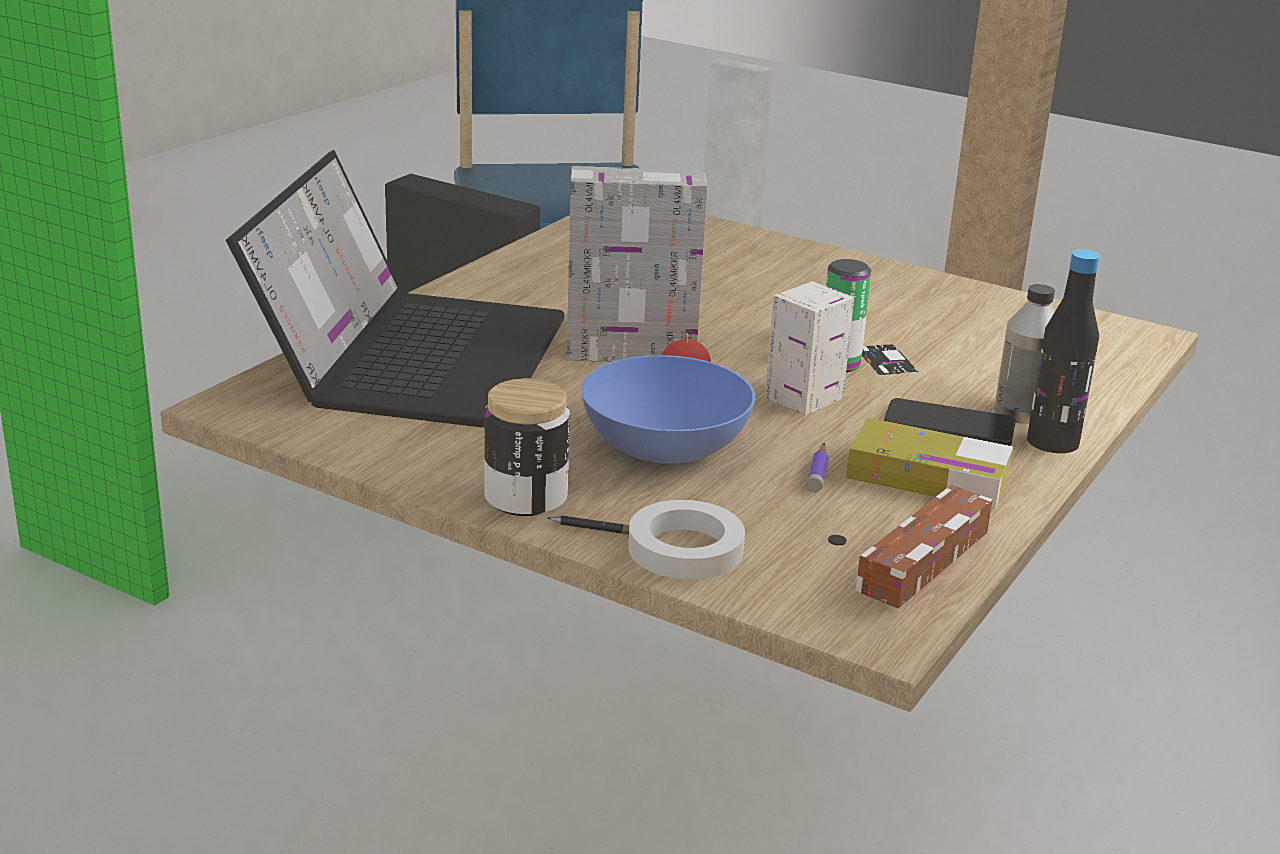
- How far does the camera sit from the surface at (348, 577) in meters? Just the number.
= 3.07
- Would you say the surface at (553, 323) is behind the box at (923, 546), depth-wise, from the camera's view?
= yes
- What distance separates the bottle at (1067, 362) from the camera in meters? Just the number.
= 1.82
- Measure the straight-line distance from the bottle at (1067, 362) to the box at (923, 546). [meters] Just the number.
= 0.36
- What's the distance from my viewpoint to the bowl at (667, 406) in meters? Just the number.
= 1.90
